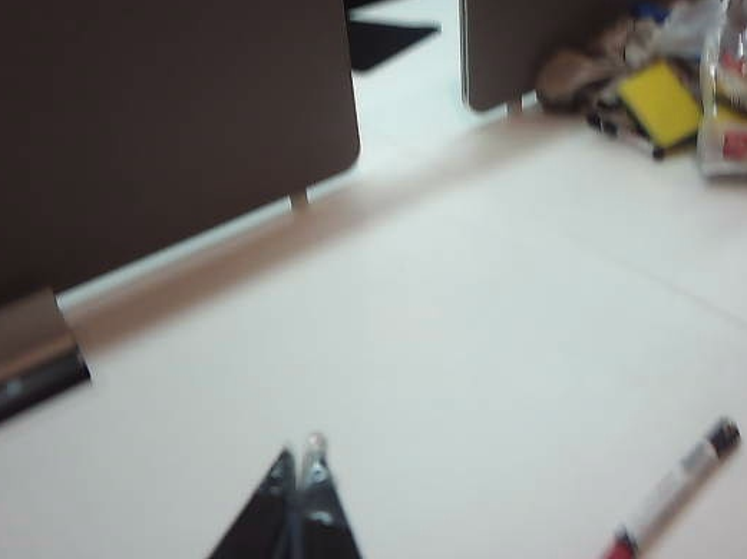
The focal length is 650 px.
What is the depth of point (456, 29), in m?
1.45
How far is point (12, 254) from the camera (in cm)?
68.1
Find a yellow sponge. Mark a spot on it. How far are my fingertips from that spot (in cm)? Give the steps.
Where the fingertips would meet: pixel (299, 477), depth ≈ 9.5 cm
Yellow sponge: pixel (661, 103), depth ≈ 88.7 cm
Forward = object depth - fingertip depth = 88.7 - 9.5 = 79.2 cm
Right of the fingertips ≈ 41.3 cm
Down from the fingertips ≈ -19.1 cm
Straight-line distance = sqrt(forward^2 + right^2 + down^2) = sqrt(79.2^2 + 41.3^2 + (-19.1)^2) = 91.3 cm
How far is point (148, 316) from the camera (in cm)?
72.6
